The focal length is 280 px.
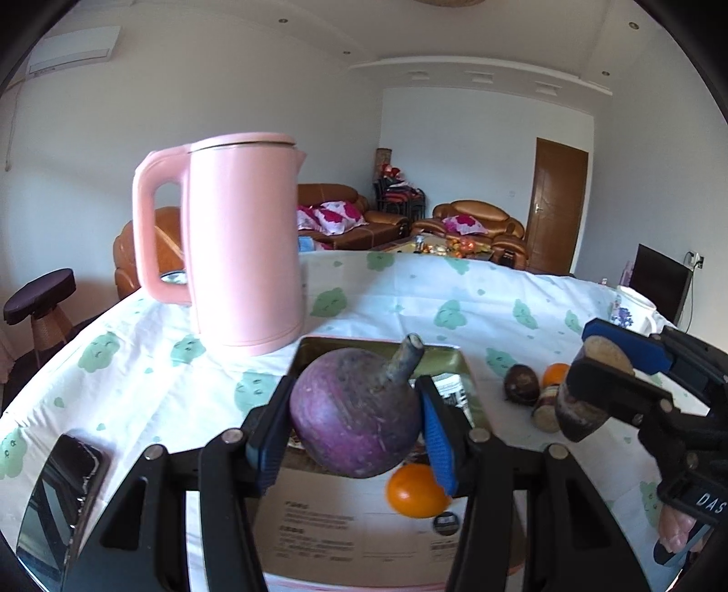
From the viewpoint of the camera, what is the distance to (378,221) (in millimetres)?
3423

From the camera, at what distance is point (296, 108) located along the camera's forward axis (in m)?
2.56

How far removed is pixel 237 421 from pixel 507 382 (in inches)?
9.88

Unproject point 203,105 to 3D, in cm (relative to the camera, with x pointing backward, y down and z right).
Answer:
(-166.5, -181.6, -134.8)

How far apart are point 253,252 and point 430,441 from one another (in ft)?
0.76

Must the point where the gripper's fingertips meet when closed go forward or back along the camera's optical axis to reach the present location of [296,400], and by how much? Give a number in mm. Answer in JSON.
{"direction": "back", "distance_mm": 37}

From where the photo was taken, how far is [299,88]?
2443 millimetres

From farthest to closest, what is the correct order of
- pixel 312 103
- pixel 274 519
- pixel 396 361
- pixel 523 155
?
pixel 523 155 → pixel 312 103 → pixel 274 519 → pixel 396 361

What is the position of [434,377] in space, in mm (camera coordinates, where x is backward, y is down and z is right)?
(-262, 65, 78)

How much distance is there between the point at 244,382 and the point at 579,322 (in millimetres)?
557

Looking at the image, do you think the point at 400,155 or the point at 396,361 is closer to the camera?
the point at 396,361

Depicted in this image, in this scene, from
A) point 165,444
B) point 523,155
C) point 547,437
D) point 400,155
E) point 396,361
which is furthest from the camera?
point 400,155

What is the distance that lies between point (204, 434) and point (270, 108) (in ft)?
10.44

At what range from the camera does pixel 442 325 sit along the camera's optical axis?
373 mm

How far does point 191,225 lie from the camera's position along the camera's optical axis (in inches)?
8.99

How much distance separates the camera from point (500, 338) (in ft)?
1.14

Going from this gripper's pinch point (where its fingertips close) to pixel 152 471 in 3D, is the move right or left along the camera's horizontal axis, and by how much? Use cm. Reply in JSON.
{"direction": "left", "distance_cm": 5.7}

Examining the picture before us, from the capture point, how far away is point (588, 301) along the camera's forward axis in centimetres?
41.6

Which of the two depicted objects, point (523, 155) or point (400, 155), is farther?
point (400, 155)

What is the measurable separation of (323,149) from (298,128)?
1.715 feet

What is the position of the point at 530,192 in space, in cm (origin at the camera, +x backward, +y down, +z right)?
(-328.5, -177.5, 261.2)

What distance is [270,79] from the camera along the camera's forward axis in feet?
6.84

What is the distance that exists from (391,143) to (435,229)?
2.04 metres

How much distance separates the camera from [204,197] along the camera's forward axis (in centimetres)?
21.5

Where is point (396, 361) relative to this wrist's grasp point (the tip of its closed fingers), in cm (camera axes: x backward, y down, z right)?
(4.0, -1.8, 1.4)

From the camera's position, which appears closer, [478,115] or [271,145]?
[271,145]

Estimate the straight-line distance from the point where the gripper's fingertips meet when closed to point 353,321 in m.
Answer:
0.23
